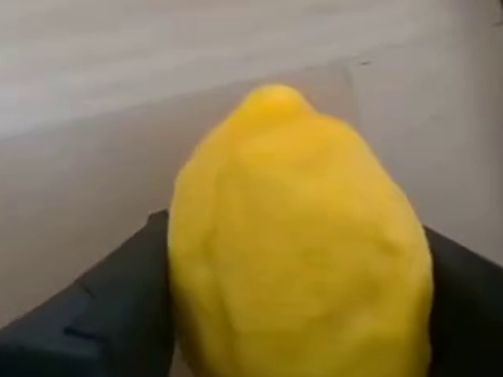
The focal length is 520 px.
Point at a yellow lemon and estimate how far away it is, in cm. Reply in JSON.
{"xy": [299, 248], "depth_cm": 7.9}
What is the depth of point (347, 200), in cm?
8.1
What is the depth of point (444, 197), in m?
0.13
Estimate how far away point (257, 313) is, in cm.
7.9
